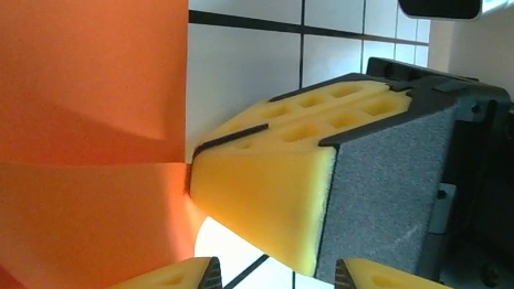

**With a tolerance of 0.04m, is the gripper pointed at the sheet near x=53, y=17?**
no

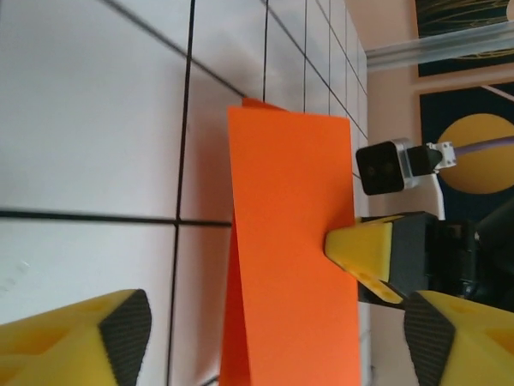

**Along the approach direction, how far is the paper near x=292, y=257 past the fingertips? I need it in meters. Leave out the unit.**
0.084

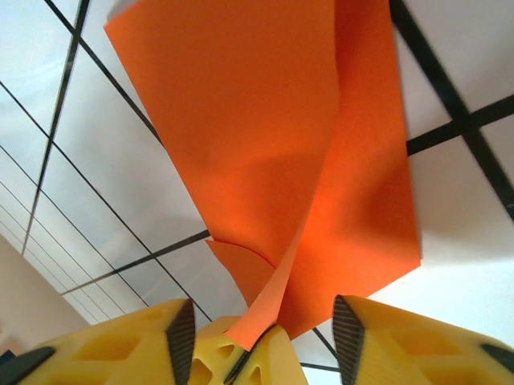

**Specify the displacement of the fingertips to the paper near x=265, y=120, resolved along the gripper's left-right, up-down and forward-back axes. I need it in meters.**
right 0.001, up 0.049 and forward 0.031

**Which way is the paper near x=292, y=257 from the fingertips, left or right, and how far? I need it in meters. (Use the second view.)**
right 0.009

